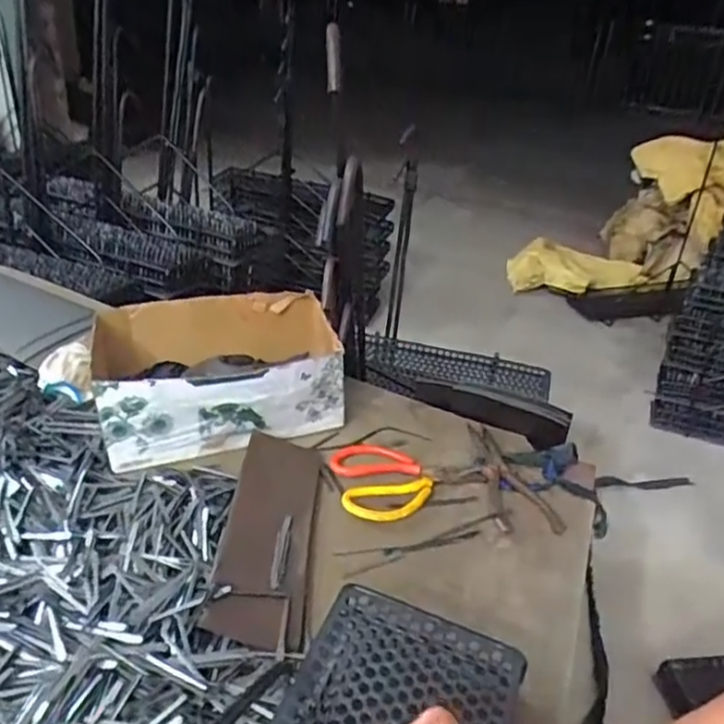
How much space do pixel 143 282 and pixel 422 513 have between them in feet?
2.815

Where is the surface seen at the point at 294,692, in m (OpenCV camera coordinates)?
(-0.046, 0.223, 0.433)

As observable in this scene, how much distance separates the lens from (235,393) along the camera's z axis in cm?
71.4

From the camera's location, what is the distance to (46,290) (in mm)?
1064

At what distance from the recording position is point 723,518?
1489 millimetres

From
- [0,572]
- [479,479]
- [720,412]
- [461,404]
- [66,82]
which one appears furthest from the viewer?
[720,412]

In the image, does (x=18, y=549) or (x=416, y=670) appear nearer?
(x=416, y=670)

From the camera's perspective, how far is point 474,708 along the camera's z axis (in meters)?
0.433

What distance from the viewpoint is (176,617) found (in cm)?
52.8

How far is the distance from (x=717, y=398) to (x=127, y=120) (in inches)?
64.71

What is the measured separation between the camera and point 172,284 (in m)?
1.292

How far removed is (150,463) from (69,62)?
1134 millimetres

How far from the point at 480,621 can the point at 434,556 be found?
82 millimetres

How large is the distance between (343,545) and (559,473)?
10.53 inches

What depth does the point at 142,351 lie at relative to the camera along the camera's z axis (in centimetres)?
85.0

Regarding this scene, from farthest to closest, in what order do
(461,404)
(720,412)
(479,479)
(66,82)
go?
(720,412) > (66,82) > (461,404) > (479,479)

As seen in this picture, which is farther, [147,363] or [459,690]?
[147,363]

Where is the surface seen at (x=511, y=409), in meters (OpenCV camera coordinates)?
(0.186, 0.059, 0.802)

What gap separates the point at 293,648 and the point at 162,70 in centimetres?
160.0

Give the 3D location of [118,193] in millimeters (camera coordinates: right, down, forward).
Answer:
(-584, -405, 1542)

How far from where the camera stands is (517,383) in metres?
1.125

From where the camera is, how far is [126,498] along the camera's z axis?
0.668m

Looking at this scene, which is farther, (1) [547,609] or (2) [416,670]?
(1) [547,609]
